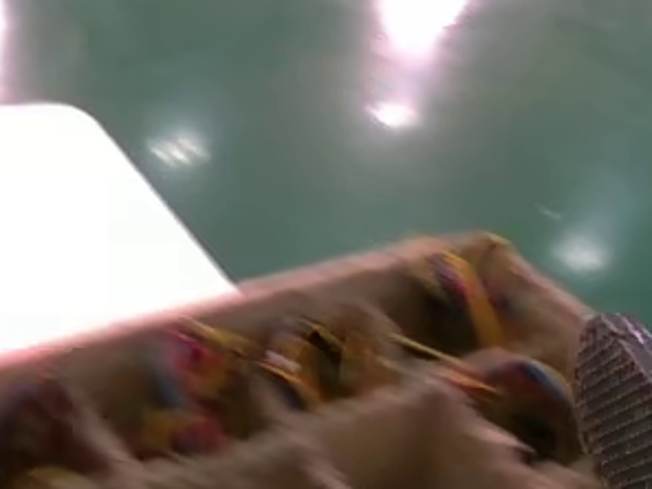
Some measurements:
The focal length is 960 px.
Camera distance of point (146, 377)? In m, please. 0.476 m
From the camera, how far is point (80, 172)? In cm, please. 106.7 cm
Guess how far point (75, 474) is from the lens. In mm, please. 430 mm
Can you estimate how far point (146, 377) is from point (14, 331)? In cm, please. 40.8 cm
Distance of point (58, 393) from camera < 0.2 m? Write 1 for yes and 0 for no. 0
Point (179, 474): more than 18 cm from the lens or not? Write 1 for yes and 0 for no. 1
